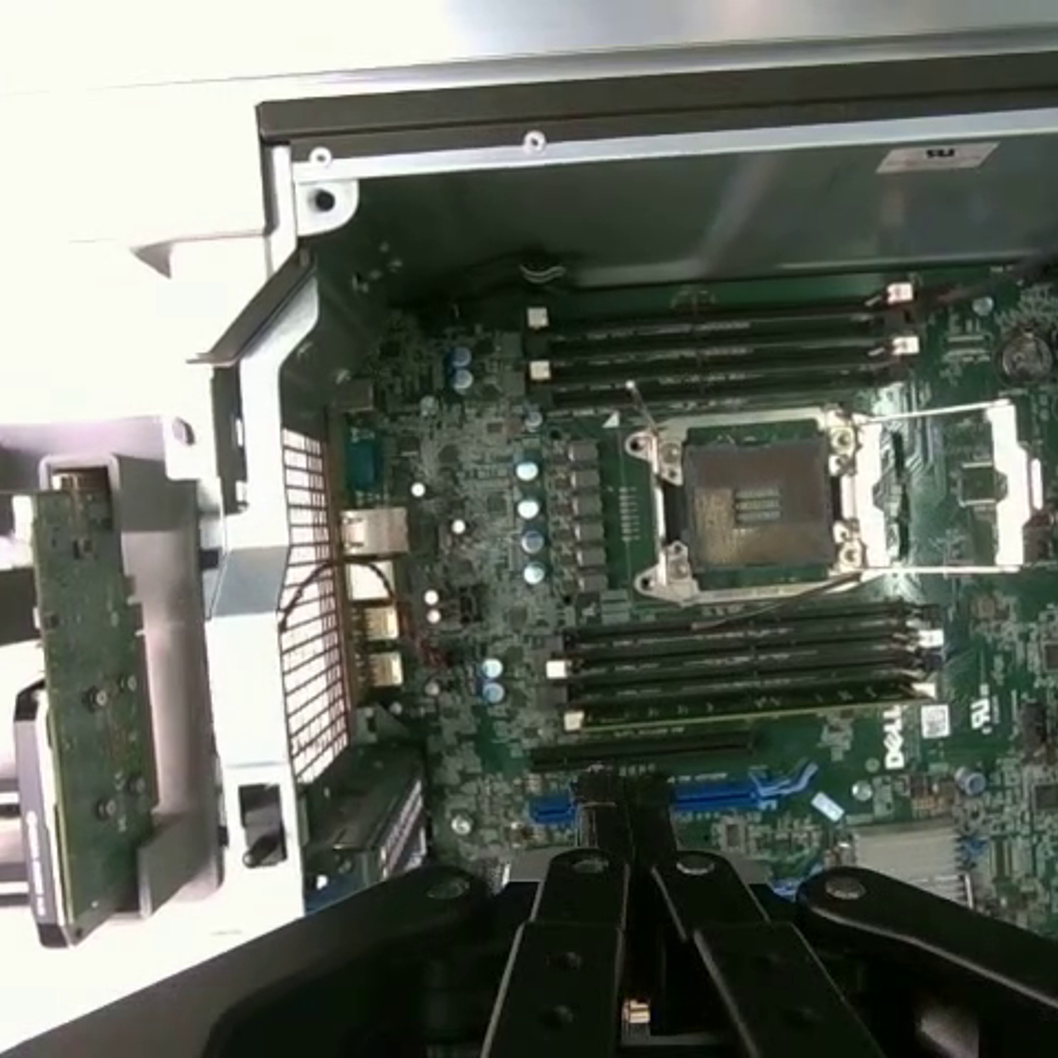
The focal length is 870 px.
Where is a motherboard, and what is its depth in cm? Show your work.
Pixel: (752, 541)
Opposite edges: (710, 287), (734, 853)
Span in pixels = √((734 - 710)² + (853 - 287)²) = 567 px
True span ≈ 23.1 cm
Distance = focal length · true span / span in pixels = 870 · 23.1 / 567 = 35.4 cm
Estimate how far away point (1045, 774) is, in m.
0.358
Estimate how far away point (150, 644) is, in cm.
36.4
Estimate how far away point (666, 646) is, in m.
0.350
